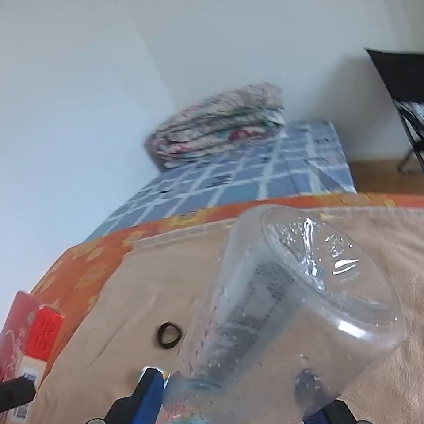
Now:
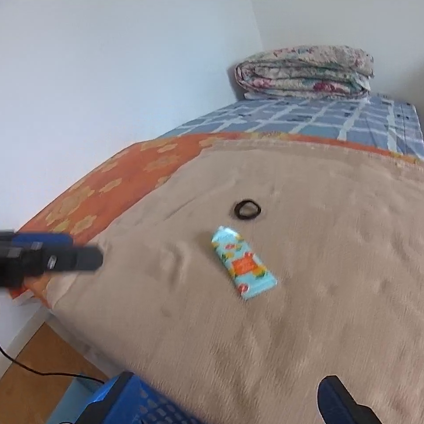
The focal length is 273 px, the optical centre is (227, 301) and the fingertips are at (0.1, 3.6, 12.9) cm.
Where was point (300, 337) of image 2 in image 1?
out of view
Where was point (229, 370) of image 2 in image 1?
out of view
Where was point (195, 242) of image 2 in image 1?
[126, 385]
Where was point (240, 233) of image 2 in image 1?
[165, 368]
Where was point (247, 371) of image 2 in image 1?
out of view
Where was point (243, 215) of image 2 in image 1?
[166, 343]
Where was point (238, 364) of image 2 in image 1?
out of view
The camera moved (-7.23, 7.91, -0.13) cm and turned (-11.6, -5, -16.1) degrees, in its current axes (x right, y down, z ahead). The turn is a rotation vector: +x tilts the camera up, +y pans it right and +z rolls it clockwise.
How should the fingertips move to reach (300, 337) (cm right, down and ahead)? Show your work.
Match in image 1: out of view, so can't triangulate
Depth by eye ≈ 22.9 cm
Right of the camera ≈ 6.3 cm
Down from the camera ≈ 3.1 cm
Offset = (right, down, depth) − fingertips = (6.3, 3.1, 22.9) − (0.1, 3.6, 12.9) = (6.2, -0.5, 10.0) cm
Between the fingers? no
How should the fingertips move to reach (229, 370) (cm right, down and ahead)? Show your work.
Match in image 1: out of view, so can't triangulate
Depth by eye ≈ 22.6 cm
Right of the camera ≈ 0.1 cm
Down from the camera ≈ 5.9 cm
Offset = (right, down, depth) − fingertips = (0.1, 5.9, 22.6) − (0.1, 3.6, 12.9) = (0.0, 2.3, 9.7) cm
Between the fingers? no
